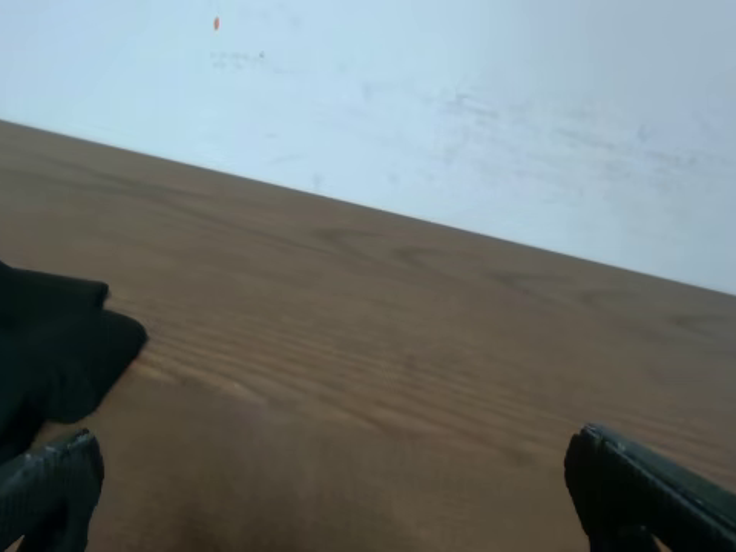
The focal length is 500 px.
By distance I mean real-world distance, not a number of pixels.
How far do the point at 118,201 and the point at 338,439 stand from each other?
1.127 feet

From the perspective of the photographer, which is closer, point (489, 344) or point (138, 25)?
point (489, 344)

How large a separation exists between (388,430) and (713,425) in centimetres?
28.2

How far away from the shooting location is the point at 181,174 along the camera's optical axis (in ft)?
1.892

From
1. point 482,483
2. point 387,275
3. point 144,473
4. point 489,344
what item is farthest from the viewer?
point 387,275

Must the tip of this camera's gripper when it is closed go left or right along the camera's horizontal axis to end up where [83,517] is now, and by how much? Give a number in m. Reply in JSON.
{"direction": "left", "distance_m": 0.045}

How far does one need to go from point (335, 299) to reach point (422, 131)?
23.6 cm

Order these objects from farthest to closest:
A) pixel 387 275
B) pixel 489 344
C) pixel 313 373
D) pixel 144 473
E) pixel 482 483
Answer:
1. pixel 387 275
2. pixel 489 344
3. pixel 313 373
4. pixel 482 483
5. pixel 144 473

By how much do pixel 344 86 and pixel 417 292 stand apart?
0.781 feet

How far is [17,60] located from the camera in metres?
0.537

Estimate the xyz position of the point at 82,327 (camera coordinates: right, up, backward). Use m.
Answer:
(-0.179, -0.032, -0.300)

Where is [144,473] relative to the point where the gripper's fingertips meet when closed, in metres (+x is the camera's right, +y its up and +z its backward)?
(-0.112, -0.071, -0.162)

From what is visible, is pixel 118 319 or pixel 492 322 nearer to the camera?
pixel 118 319

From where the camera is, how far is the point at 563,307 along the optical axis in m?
0.520

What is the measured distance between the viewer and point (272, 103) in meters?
0.548

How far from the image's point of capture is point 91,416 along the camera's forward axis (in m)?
0.276

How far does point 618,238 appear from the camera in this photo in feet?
2.027

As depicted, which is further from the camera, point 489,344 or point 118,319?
point 489,344

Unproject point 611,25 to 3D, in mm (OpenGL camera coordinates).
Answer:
(238, 247, -502)

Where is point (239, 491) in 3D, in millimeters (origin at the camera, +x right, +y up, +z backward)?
(-69, -116, -263)

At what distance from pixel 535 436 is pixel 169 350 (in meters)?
0.262

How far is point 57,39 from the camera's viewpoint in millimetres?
521

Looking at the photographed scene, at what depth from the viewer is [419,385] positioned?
37.0cm

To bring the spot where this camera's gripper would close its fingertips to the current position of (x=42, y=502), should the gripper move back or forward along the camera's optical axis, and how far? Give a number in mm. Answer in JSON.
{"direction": "back", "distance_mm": 21}

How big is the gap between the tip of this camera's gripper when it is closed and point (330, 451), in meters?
0.217

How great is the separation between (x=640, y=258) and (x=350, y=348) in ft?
1.421

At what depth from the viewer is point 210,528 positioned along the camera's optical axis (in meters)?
0.241
